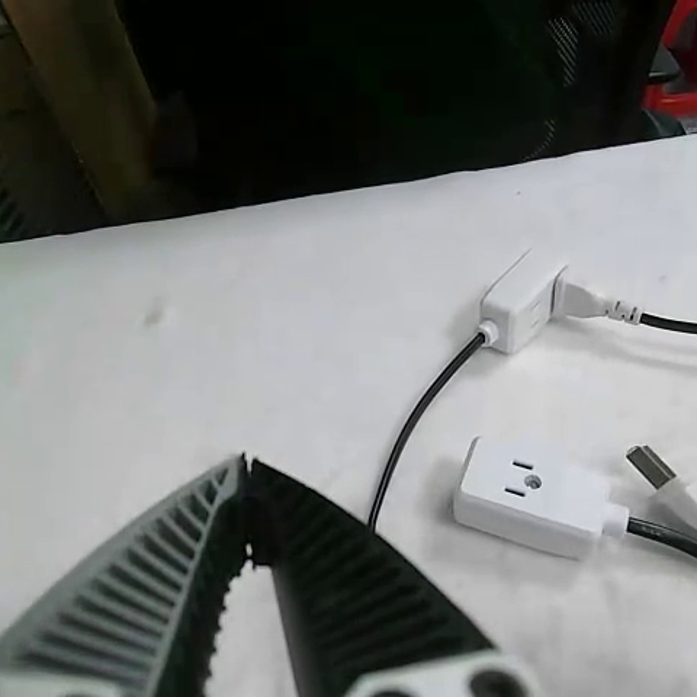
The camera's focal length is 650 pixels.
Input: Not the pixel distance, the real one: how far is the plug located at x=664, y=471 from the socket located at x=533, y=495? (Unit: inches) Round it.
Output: about 2 in
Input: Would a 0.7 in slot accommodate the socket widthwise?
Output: no
